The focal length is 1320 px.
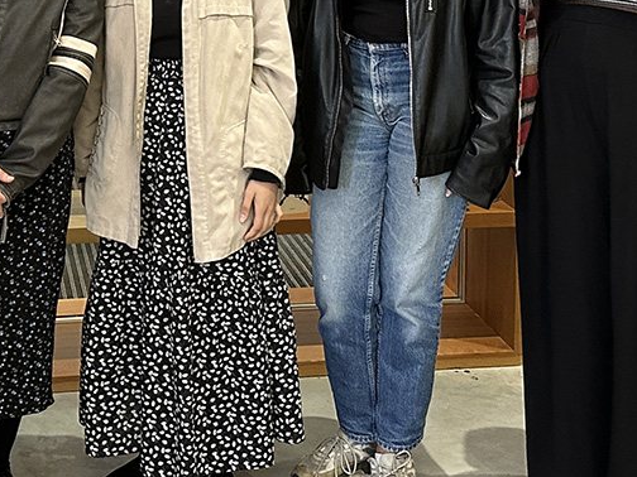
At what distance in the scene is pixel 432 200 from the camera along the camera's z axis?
3.05 meters

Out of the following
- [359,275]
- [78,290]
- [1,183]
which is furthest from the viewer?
[78,290]

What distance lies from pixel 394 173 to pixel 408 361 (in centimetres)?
46

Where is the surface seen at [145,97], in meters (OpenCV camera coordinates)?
(-0.37, -0.31, 2.85)

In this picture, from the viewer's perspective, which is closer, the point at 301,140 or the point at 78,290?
the point at 301,140

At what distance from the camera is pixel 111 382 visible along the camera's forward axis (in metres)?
3.04

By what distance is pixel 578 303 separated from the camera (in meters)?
3.01

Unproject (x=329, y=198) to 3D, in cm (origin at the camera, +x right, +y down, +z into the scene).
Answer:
(3, -9, 314)

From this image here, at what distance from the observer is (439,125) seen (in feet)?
9.76

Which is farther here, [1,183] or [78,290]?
[78,290]

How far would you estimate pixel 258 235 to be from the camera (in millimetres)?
2937

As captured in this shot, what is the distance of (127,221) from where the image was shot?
2894mm

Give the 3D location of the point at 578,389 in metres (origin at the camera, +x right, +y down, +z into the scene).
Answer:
(0.59, 0.34, 3.07)

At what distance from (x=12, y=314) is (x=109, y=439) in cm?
39

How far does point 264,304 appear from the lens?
9.83ft

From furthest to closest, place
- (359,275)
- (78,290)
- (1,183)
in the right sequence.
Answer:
1. (78,290)
2. (359,275)
3. (1,183)

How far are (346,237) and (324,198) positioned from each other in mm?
107

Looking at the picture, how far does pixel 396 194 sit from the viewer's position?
3.10m

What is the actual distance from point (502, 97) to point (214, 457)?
1037 millimetres

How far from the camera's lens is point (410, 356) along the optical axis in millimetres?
3187

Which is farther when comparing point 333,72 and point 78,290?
point 78,290

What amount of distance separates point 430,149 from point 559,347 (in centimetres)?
54

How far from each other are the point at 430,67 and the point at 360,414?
3.02ft
